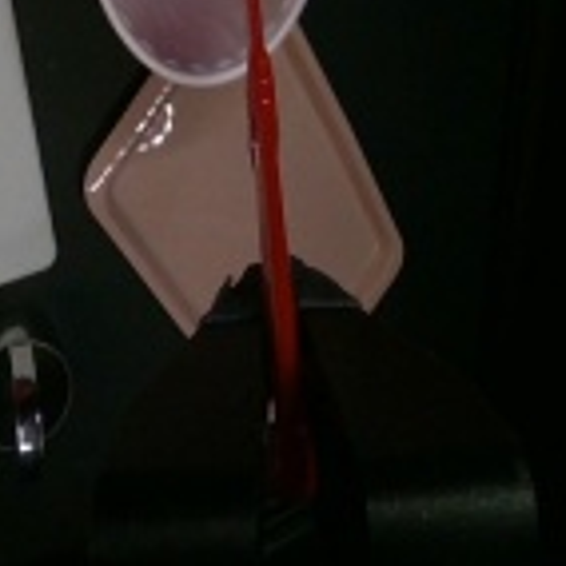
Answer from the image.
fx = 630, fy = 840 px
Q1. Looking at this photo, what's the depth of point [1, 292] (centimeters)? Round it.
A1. around 38 cm

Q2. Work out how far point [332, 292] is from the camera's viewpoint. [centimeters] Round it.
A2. around 12 cm

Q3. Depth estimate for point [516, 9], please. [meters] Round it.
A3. around 0.51 m

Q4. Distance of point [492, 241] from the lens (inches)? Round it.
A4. around 23 in

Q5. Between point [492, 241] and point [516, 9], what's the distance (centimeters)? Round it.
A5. around 16 cm

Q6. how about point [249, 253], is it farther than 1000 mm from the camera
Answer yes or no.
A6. no

